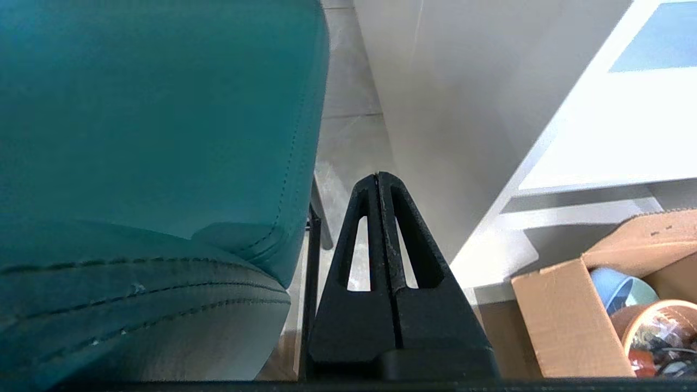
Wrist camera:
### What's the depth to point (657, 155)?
Approx. 379 mm

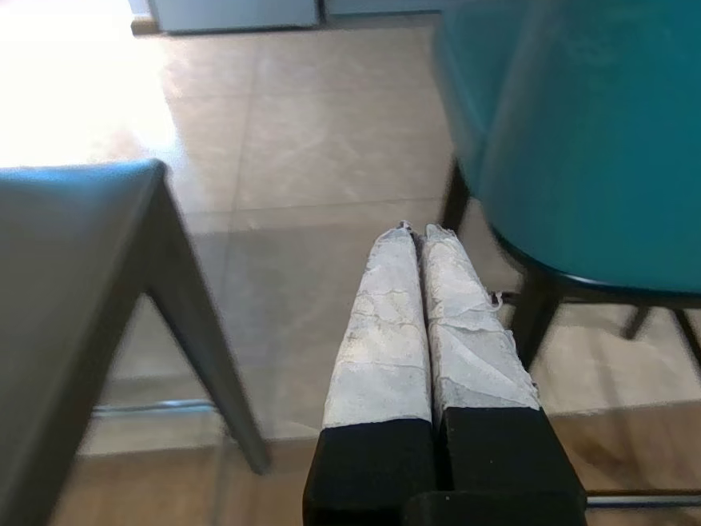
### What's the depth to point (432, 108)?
Approx. 1656 mm

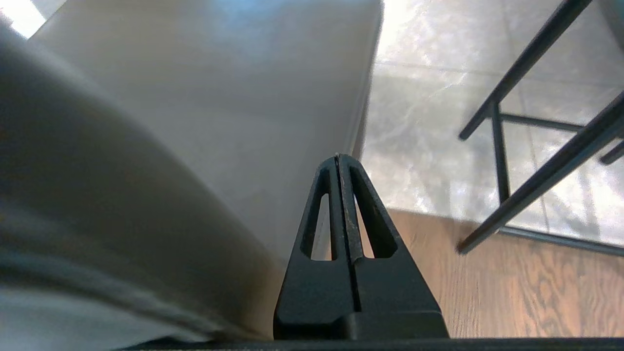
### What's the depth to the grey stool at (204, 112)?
Approx. 301 mm

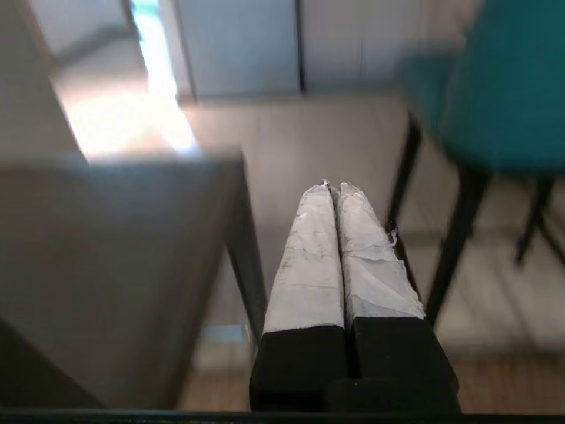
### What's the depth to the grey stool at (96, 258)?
Approx. 353 mm

